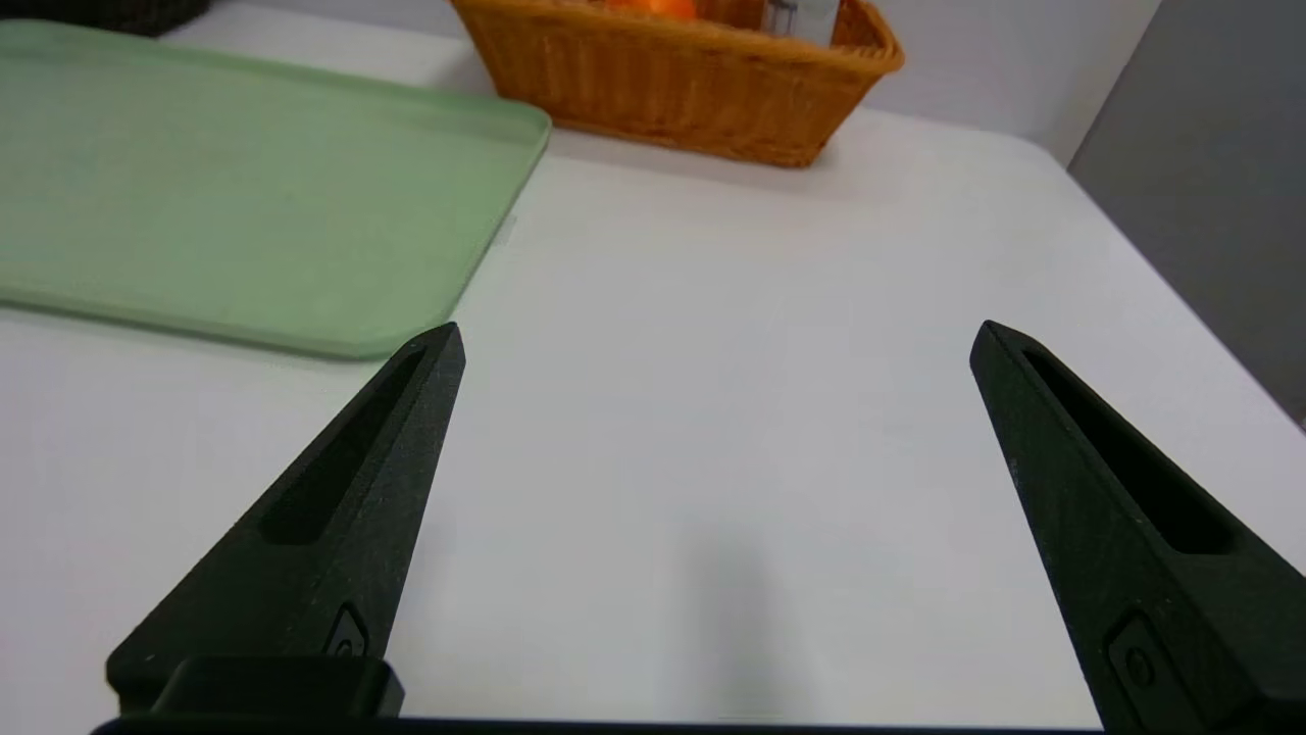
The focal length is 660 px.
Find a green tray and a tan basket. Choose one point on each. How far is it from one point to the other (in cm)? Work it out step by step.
Green tray: pixel (251, 200), depth ≈ 33.8 cm
Tan basket: pixel (709, 88), depth ≈ 41.8 cm
Difference in the image plane ≈ 25.8 cm
Depth difference = 41.8 - 33.8 = 8.0 cm
Straight-line distance = sqrt(difference in the image plane^2 + depth difference^2) = sqrt(25.8^2 + 8.0^2) = 27.0 cm
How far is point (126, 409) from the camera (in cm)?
23.0
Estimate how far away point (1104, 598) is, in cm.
8.0
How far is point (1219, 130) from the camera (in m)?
0.622
